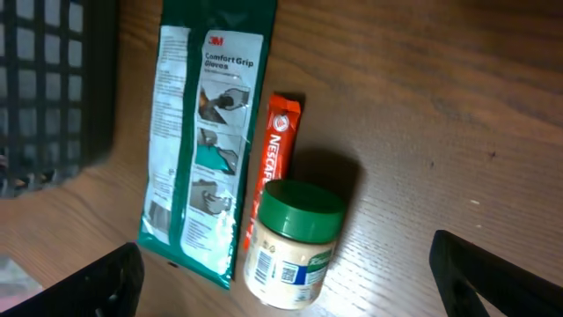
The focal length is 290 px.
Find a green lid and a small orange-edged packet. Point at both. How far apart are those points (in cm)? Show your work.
Green lid: at (302, 210), depth: about 19.5 cm
Small orange-edged packet: at (284, 108), depth: about 25.1 cm
Offset in the image plane: about 8.0 cm
Depth offset = 25.1 - 19.5 = 5.6 cm
Straight-line distance = sqrt(offset in the image plane^2 + depth offset^2) = sqrt(8.0^2 + 5.6^2) = 9.8 cm
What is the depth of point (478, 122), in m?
0.196
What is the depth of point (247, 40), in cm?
25.8
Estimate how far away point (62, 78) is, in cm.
29.4
